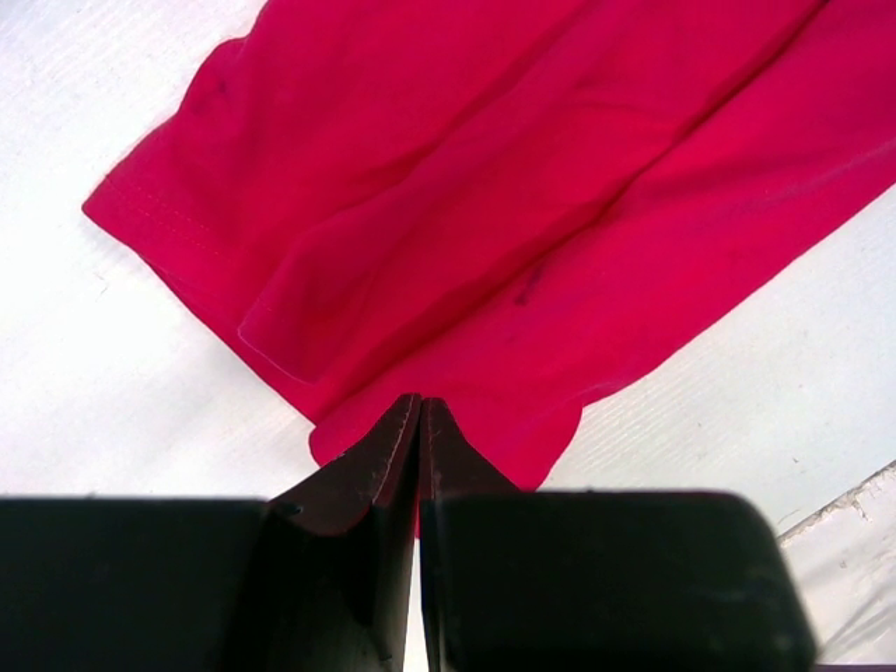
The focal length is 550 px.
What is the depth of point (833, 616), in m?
0.34
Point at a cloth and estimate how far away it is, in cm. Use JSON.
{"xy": [396, 199], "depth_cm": 19.9}
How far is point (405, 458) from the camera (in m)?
0.10
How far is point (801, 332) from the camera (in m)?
0.26
